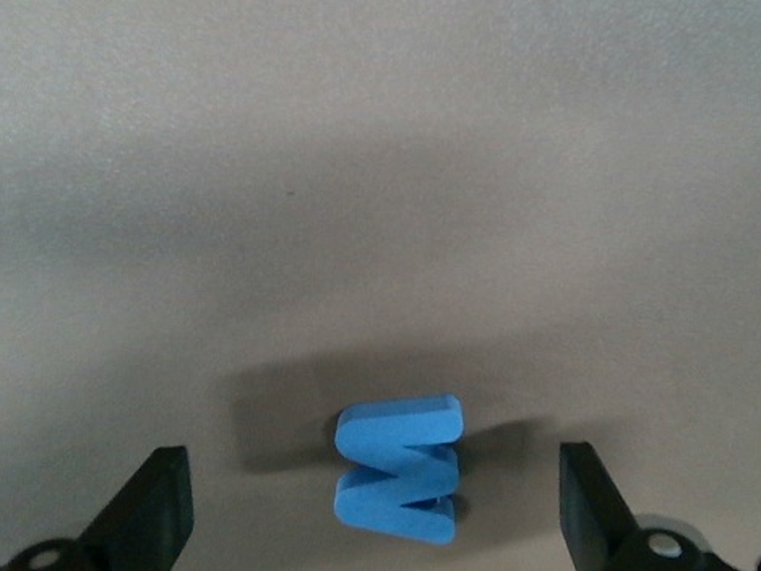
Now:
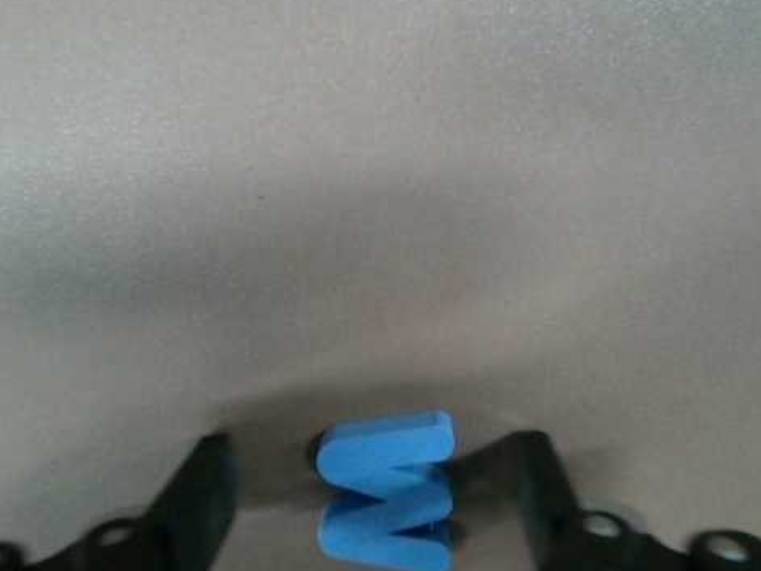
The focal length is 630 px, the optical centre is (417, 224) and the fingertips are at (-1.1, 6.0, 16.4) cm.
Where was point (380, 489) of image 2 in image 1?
[392, 465]
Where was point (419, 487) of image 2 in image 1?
[429, 465]
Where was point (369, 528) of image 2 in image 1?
[380, 500]
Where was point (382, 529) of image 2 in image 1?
[392, 502]
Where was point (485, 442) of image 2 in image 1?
[492, 422]
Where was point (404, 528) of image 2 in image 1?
[413, 501]
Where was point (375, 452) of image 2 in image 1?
[389, 432]
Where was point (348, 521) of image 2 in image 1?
[361, 493]
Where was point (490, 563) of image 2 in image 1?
[490, 533]
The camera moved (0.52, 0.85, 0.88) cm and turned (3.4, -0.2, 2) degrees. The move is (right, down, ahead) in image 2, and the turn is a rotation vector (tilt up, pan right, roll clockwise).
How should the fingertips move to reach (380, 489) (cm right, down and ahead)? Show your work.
Same point in image 1: (392, 465)
Lens distortion: small
Without the rotation = (392, 465) rotated by (-3.4, 0.2, -2) degrees = (403, 510)
Shift in x = 403 - 380 = 23 px
Pixels from centre = 403 - 417 = -14 px
Depth = (focal length · move right - pixels from centre · move ahead) / shift = (630 · 0.52 - (-14) · 0.88) / 23 = (327.6 - (-12.32)) / 23 = 339.92 / 23 = 14.8 cm
Right of the camera = (x - centre x) · depth / focal length = (380 - 417) · 14.8 / 630 = -0.9 cm
Down from the camera = (y - centre y) · depth / focal length = (489 - 224) · 14.8 / 630 = 6.2 cm
Offset = (right, down, depth) - fingertips = (-0.9, 6.2, 14.8) - (-1.1, 6.0, 16.4) = (0.2, 0.2, -1.6) cm
Would the fingertips close on that exact spot? yes
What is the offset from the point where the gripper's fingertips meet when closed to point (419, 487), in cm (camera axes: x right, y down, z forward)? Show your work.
Same point in image 1: (429, 465)
Lens distortion: small
Without the rotation = (429, 465) rotated by (-3.4, 0.2, -2) degrees = (441, 508)
Shift in x = 441 - 419 = 22 px
Pixels from centre = 441 - 417 = 24 px
Depth = (focal length · move right - pixels from centre · move ahead) / shift = (630 · 0.52 - 24 · 0.88) / 22 = (327.6 - 21.12) / 22 = 306.48 / 22 = 13.9 cm
Right of the camera = (x - centre x) · depth / focal length = (419 - 417) · 13.9 / 630 = 0.0 cm
Down from the camera = (y - centre y) · depth / focal length = (487 - 224) · 13.9 / 630 = 5.8 cm
Offset = (right, down, depth) - fingertips = (0.0, 5.8, 13.9) - (-1.1, 6.0, 16.4) = (1.1, -0.2, -2.5) cm
Would the fingertips close on that exact spot? yes
